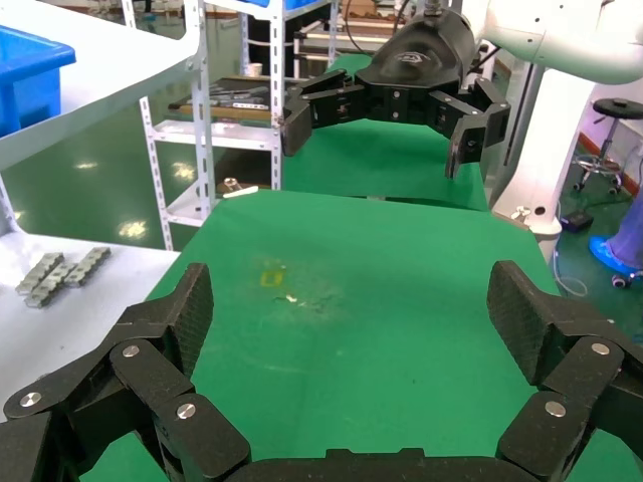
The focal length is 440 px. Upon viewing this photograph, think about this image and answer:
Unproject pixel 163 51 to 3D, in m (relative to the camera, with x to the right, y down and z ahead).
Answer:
(-0.229, -0.274, 0.631)

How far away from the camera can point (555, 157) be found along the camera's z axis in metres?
1.71

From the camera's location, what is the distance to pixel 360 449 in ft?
1.37

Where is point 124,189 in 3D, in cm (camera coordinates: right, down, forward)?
(-109.6, -28.7, 241.9)

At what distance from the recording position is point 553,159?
5.613 ft

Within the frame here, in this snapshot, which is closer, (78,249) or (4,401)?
(4,401)

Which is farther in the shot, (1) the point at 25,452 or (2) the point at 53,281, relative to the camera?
(2) the point at 53,281

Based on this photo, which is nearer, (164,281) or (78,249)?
(164,281)

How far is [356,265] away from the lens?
66.6 centimetres

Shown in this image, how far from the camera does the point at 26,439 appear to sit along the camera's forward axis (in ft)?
0.27

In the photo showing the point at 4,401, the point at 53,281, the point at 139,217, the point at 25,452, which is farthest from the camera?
the point at 139,217

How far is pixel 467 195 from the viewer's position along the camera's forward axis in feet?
3.92

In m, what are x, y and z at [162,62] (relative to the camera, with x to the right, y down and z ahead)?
(-0.226, -0.253, 0.618)

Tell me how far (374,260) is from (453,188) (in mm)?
663

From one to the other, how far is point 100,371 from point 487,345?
51.8cm

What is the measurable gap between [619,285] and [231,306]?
224.6cm

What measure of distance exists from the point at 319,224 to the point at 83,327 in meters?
0.41

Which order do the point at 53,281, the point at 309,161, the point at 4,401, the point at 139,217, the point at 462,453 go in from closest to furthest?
the point at 462,453, the point at 4,401, the point at 53,281, the point at 309,161, the point at 139,217

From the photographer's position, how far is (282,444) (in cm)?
41.4

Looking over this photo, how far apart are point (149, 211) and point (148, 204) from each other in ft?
0.26

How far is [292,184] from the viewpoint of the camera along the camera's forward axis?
53.35 inches

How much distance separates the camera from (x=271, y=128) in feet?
4.87

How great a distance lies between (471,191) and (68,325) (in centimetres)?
98.1
